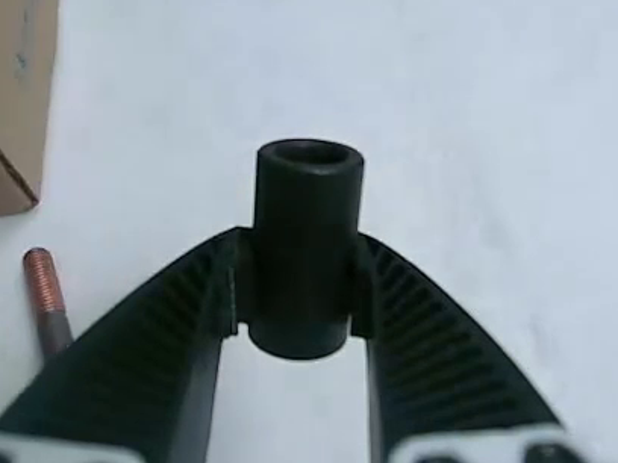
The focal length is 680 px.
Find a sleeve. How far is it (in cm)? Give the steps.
Position in the image: (306, 220)
Opposite edges: (301, 139), (301, 360)
Size in the image = 360 - 139 = 221 px
Physical size: about 4.3 cm
Distance = focal length * physical size / size in the image = 680 * 4.3 / 221 = 13.2 cm
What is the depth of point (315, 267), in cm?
12.8
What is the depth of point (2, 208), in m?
0.244
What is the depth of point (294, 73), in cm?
27.8
